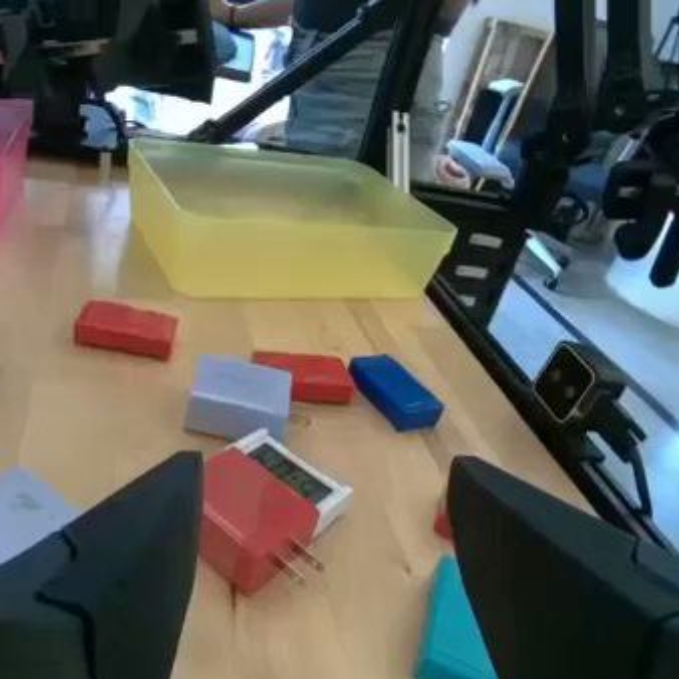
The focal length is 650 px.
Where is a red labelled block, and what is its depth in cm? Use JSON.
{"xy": [260, 519], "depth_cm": 28.6}
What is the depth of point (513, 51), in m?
3.462
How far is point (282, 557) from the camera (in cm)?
28.9
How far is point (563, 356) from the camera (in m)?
0.442
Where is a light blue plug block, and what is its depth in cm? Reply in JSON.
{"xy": [242, 392], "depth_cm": 36.3}
